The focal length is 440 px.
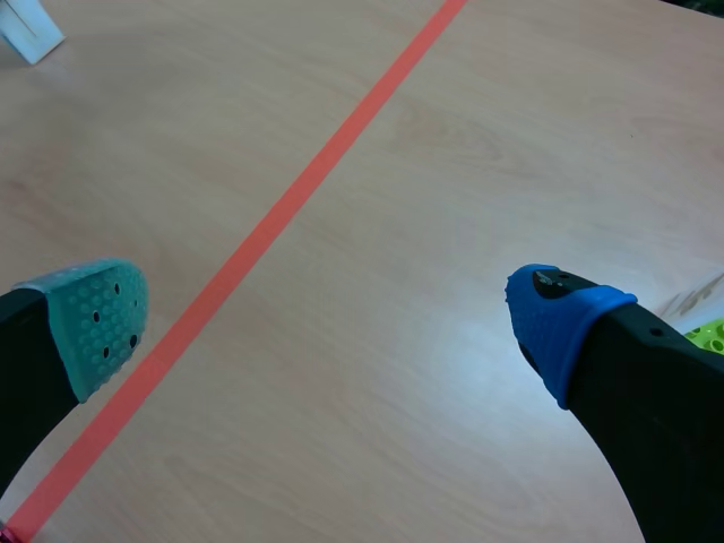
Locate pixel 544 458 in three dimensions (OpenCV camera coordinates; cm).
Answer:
(11.2, 12.1, 28.0)

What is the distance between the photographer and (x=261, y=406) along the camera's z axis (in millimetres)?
301

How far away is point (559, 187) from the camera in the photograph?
37.1cm

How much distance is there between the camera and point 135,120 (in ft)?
1.372

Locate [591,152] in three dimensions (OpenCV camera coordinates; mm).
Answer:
(196, -103, 387)

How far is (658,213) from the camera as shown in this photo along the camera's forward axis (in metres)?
0.357

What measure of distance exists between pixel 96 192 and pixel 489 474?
0.386 metres

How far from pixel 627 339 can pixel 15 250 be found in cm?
43.9

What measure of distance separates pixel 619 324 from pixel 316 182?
327mm

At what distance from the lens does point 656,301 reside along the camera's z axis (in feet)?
1.062

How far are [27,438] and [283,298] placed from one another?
0.842 ft

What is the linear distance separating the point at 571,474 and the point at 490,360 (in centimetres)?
8.5

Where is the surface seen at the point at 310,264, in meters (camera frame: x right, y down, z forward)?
(-0.046, -0.004, 0.347)

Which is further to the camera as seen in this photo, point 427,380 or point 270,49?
point 270,49

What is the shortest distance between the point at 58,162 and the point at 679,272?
0.535m

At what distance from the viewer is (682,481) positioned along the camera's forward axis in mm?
66

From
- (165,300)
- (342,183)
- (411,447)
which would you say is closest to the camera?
(411,447)

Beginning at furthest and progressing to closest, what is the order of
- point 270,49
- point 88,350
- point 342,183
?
point 270,49, point 342,183, point 88,350

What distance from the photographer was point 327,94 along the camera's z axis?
0.430 meters

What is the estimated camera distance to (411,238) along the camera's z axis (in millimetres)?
355

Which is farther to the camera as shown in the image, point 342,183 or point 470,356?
point 342,183

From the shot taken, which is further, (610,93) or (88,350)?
(610,93)

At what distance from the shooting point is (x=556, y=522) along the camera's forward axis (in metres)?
0.267
